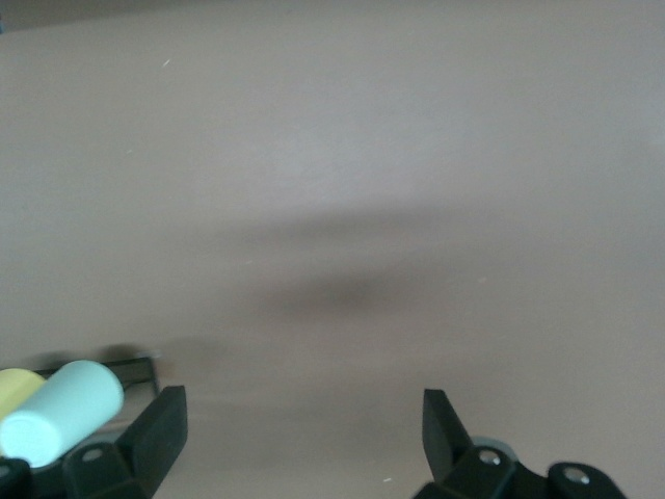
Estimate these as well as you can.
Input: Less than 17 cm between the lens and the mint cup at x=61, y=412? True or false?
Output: False
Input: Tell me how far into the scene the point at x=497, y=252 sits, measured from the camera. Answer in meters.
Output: 0.488 m
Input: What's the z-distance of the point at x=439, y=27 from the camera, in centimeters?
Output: 44.9 cm
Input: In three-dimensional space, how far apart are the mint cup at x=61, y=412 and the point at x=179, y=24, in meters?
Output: 0.422 m
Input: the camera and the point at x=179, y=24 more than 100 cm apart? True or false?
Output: False
